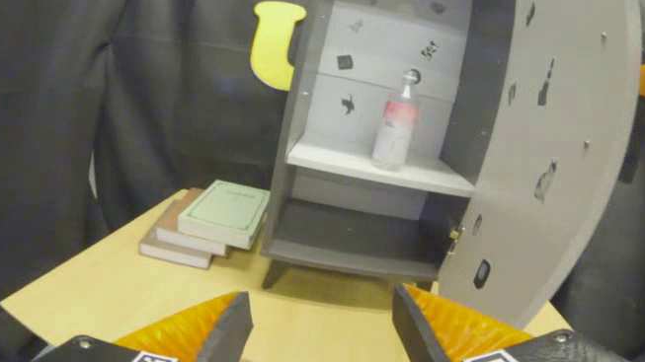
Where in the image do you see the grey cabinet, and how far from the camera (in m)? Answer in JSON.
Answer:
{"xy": [325, 74], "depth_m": 0.752}

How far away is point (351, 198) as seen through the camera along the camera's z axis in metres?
0.845

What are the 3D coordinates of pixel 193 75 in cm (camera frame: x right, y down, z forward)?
(-42.5, -37.8, 90.8)

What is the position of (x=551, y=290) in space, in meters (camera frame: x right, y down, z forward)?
(0.251, 0.151, 0.263)

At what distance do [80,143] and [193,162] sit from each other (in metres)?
0.416

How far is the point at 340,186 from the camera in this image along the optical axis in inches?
32.83

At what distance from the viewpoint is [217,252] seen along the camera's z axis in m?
0.688

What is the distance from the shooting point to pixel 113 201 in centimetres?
103.9

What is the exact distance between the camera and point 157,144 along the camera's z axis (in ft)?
3.229

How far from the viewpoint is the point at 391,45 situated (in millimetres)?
715

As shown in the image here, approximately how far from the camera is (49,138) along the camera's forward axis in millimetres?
692

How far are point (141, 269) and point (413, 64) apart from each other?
0.860 metres

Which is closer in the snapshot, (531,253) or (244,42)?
(531,253)

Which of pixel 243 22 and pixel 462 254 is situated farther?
pixel 243 22

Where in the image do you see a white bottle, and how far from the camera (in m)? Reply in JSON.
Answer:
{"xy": [396, 124], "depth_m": 0.552}

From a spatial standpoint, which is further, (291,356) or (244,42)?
(244,42)

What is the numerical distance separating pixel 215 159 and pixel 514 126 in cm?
88.1

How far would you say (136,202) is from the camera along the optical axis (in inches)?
40.76

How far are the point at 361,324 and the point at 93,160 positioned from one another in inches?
41.57
